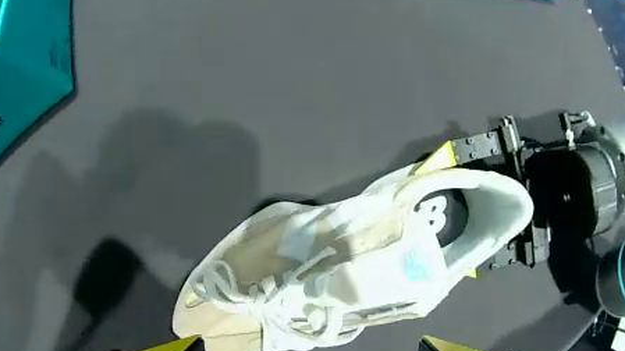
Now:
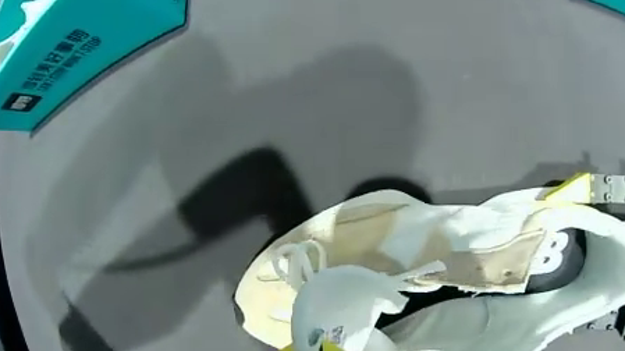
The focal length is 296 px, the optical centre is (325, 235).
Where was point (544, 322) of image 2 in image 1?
[445, 272]
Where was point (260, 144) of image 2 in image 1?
[160, 190]
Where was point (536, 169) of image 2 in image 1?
[406, 148]
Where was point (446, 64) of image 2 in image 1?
[307, 80]
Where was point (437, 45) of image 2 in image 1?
[297, 64]
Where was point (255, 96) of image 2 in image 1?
[147, 148]
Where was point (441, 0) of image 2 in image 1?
[297, 21]
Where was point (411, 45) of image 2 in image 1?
[274, 70]
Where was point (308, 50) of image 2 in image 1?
[185, 95]
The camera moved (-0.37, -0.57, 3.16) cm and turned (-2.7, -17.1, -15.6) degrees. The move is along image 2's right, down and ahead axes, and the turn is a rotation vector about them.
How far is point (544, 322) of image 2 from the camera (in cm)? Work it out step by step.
Match in image 1: (445, 272)
Lens distortion: too large to triangulate
Depth by eye ≈ 14.1 cm
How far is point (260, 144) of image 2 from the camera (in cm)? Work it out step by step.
Match in image 1: (160, 190)
Lens distortion: too large to triangulate
Depth by eye ≈ 23.1 cm
